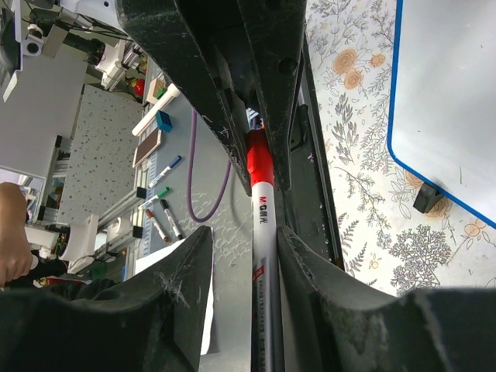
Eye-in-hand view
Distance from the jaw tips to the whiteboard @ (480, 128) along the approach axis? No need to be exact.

The whiteboard @ (480, 128) is 12 centimeters ahead.

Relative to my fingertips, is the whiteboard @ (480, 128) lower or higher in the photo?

The whiteboard @ (480, 128) is higher in the photo.

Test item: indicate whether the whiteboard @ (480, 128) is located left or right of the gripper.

My answer: right.

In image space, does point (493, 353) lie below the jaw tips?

Yes.

